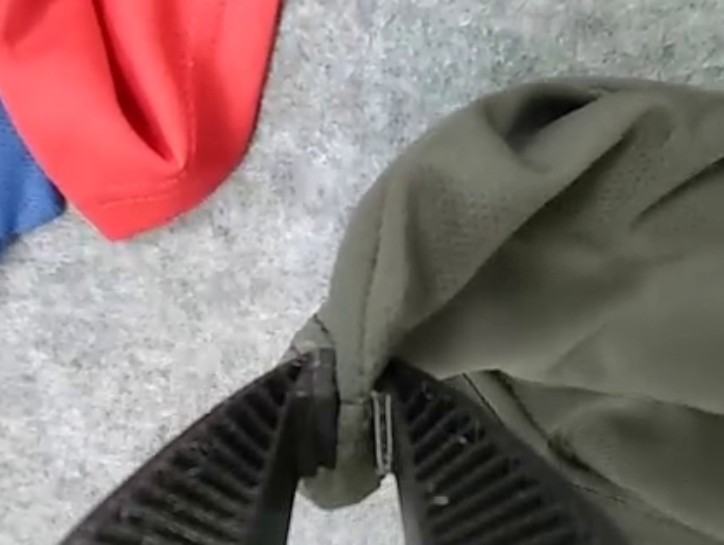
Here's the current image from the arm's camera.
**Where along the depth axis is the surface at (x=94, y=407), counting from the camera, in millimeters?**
201 mm

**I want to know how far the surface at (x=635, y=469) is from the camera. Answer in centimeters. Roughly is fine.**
17 cm

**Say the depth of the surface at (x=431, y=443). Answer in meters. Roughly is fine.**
0.11 m

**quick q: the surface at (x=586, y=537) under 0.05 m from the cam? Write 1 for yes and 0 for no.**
0

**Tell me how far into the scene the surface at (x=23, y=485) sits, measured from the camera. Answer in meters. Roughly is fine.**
0.21 m

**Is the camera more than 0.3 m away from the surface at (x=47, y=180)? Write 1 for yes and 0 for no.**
0

